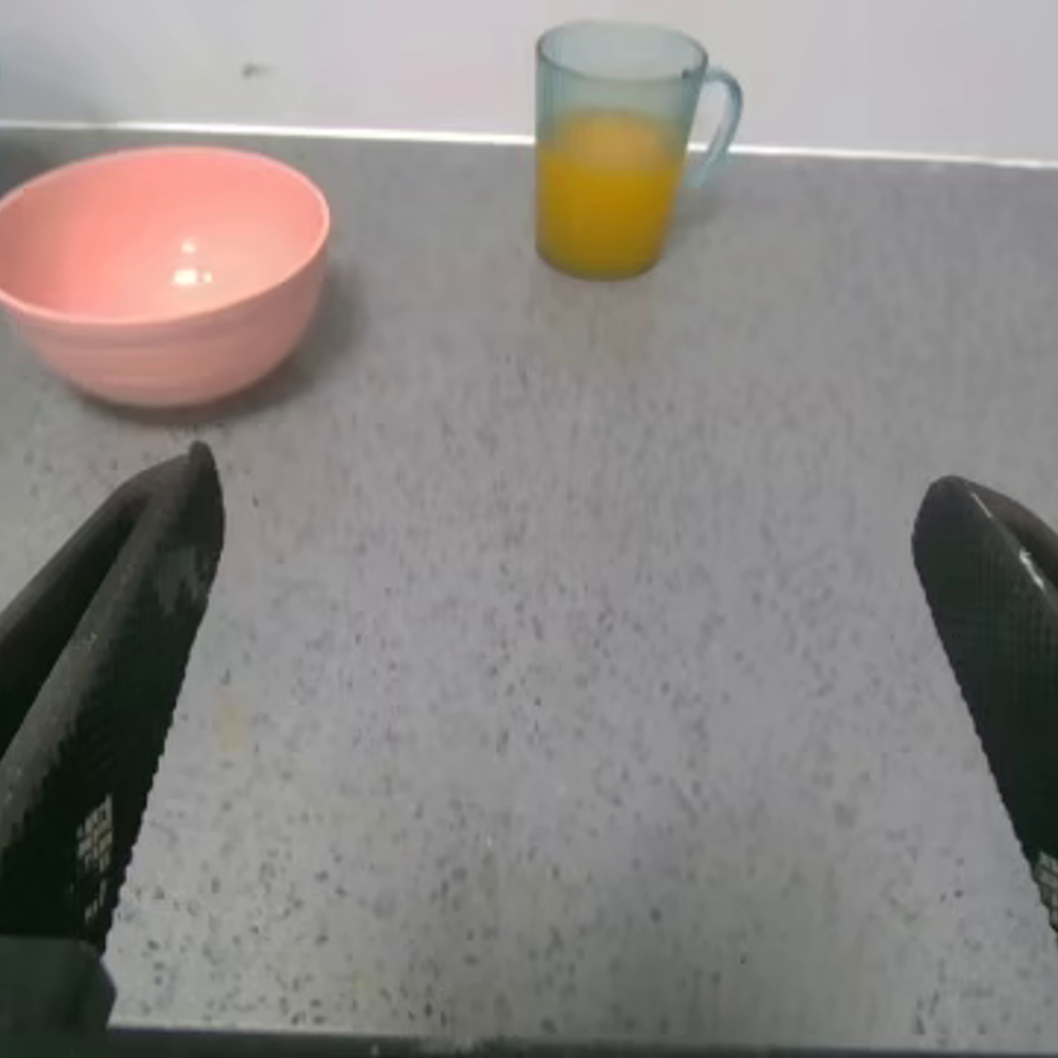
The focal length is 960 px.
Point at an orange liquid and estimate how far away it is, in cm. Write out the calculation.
Position in the image: (615, 148)
Endpoints: (597, 277), (615, 114)
Size in pixels = √((615 − 597)² + (277 − 114)²) = 164 px
True size ≈ 8.5 cm
Distance from the camera = focal length × true size / size in pixels = 960 × 8.5 / 164 = 49.8 cm
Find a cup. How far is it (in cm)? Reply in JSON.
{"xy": [601, 204], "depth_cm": 48.6}
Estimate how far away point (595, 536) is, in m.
0.38
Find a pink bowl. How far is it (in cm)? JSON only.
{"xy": [151, 251], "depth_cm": 46.7}
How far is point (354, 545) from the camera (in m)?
0.38
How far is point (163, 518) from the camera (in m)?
0.10
